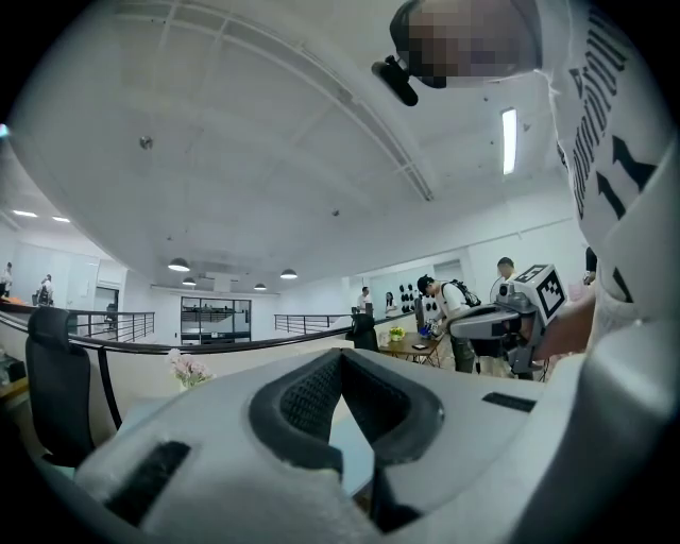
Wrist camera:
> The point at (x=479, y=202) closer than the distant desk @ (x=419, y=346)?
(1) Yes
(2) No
2
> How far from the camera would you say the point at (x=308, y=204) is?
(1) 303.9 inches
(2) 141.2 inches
2
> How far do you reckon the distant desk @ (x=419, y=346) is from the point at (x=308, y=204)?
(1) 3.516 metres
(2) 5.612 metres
1
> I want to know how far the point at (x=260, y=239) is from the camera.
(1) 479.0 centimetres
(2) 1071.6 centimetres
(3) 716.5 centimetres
1
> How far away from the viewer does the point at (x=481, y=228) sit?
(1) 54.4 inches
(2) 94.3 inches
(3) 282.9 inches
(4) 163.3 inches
2
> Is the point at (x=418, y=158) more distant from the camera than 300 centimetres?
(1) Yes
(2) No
2
